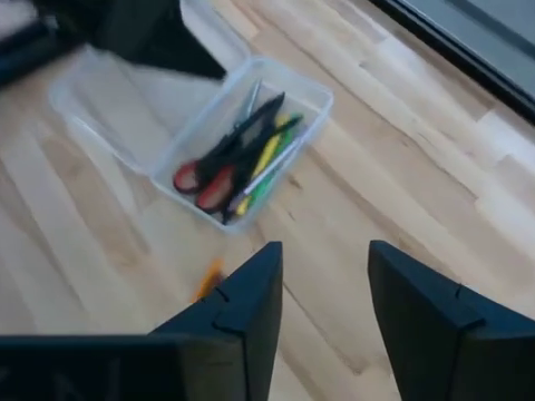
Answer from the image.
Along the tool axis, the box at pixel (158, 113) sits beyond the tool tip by 38.7 cm.
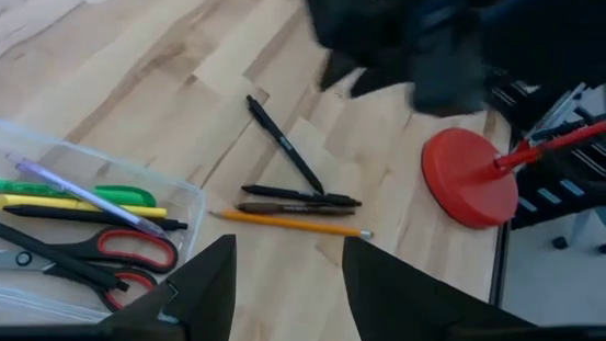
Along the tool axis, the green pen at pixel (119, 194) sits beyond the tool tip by 19.8 cm.
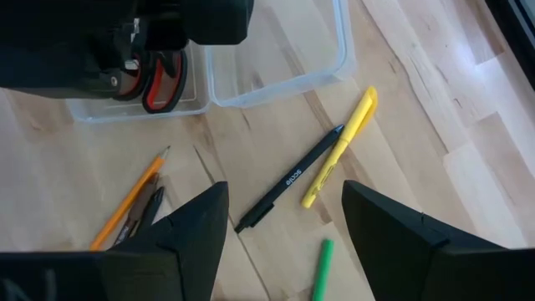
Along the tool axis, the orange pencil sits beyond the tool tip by 13.7 cm.
